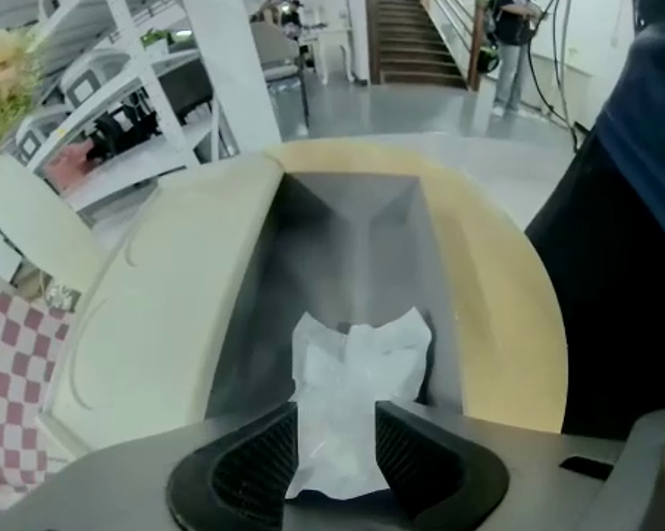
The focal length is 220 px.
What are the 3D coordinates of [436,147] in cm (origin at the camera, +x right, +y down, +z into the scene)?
(70.5, -82.5, 138.3)

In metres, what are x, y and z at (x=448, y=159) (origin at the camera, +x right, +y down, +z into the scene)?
(0.738, -0.702, 1.297)

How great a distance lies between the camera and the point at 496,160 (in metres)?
1.280

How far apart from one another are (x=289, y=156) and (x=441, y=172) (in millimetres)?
240

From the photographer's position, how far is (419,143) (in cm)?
141.1

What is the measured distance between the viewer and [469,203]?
0.252 meters

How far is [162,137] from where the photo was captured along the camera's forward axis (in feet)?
3.775

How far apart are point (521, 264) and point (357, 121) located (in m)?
1.891

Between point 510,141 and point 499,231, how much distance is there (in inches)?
80.09

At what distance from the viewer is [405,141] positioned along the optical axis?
4.677ft

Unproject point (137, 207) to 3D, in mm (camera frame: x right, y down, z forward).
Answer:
(-1643, -540, 1528)

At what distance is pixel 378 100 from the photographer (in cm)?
195.9

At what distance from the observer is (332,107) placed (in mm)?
1900

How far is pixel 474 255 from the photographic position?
202mm

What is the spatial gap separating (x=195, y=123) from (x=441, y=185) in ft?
5.069

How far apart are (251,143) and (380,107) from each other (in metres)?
1.281

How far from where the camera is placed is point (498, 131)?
1.553 meters

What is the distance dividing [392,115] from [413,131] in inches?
13.65
